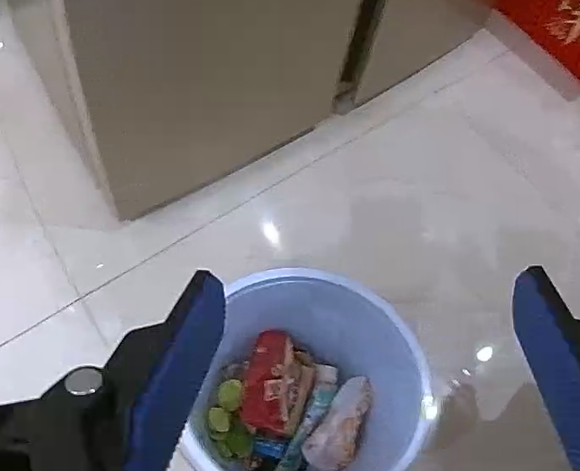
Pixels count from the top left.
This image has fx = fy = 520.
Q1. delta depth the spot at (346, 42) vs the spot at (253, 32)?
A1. 15.0 centimetres

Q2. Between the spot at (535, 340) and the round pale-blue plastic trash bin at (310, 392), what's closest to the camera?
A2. the spot at (535, 340)

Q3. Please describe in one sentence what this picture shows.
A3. A wrist-mounted or hand-held camera looks down between two gripper fingers at a round, pale-blue container holding assorted packets and other small items, which stands on a glossy, light-coloured tiled floor near grey-brown panels.

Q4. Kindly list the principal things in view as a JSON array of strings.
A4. ["two dark gripper fingers", "round pale-blue container", "red packet", "green items", "other assorted packets", "glossy tiled floor", "grey-brown panels", "red object in the upper right corner"]

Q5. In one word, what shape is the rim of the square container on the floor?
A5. Round

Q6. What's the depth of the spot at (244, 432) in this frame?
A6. 61.9 centimetres

